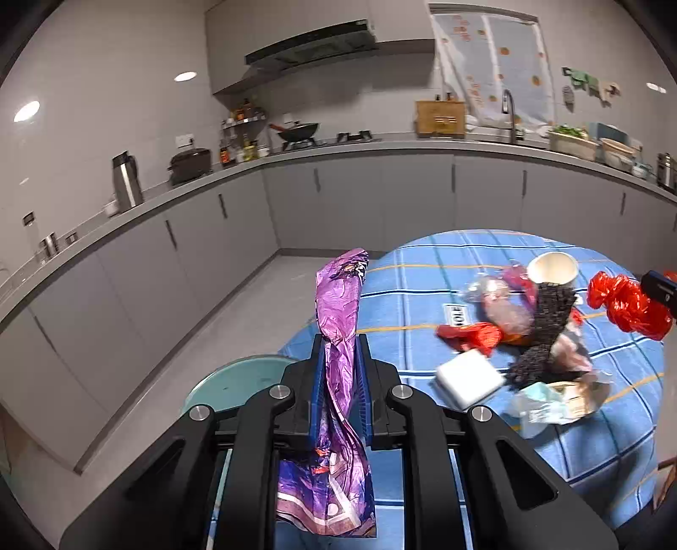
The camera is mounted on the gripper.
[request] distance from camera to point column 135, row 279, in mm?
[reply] Close to 906 millimeters.
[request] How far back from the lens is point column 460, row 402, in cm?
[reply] I'd say 20 centimeters.
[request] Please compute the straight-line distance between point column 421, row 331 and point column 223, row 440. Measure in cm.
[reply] ~30 centimeters
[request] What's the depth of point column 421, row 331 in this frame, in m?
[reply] It's about 0.32 meters away.
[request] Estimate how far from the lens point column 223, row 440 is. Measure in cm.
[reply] Looks like 6 centimeters.
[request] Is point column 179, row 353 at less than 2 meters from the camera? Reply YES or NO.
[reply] YES
